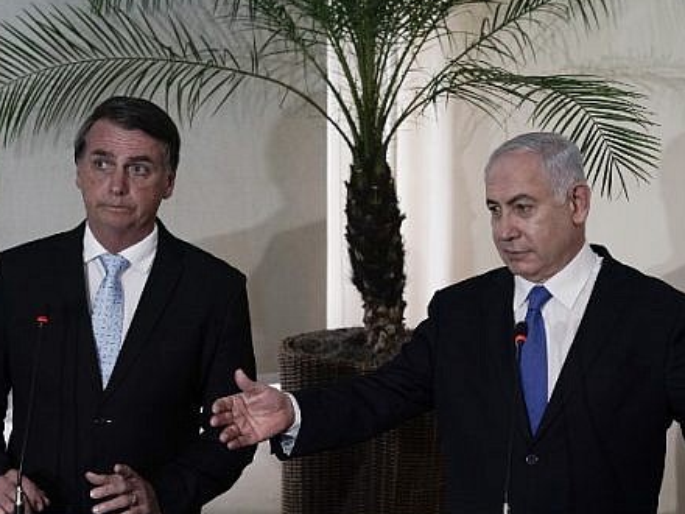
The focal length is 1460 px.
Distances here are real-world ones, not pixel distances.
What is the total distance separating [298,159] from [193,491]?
3.27 m

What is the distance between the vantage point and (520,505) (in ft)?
9.46

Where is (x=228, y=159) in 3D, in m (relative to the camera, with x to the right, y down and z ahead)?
(-0.47, -0.40, 5.95)

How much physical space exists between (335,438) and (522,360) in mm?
418

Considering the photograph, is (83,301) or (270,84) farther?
(270,84)

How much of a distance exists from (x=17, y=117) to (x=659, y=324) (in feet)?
9.25

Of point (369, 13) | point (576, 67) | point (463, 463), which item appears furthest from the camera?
point (576, 67)

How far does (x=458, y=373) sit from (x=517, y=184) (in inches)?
16.5

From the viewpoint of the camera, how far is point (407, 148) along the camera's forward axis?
659 centimetres

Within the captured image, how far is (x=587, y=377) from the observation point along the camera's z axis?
2909mm

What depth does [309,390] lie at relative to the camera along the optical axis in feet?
10.1

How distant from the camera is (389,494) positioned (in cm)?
483

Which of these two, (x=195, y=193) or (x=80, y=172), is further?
(x=195, y=193)

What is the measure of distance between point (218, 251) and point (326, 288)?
589mm

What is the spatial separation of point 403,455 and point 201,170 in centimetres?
167

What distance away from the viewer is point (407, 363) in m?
3.13

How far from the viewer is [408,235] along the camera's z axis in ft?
21.7

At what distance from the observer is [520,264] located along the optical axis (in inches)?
117

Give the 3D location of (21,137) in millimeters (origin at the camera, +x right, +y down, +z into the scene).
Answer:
(-1186, -440, 5423)

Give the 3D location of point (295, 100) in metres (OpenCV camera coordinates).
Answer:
(-0.20, -0.65, 6.06)

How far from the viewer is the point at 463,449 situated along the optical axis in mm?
2973

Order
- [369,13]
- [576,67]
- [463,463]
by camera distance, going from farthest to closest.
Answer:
[576,67]
[369,13]
[463,463]

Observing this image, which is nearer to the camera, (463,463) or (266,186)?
(463,463)
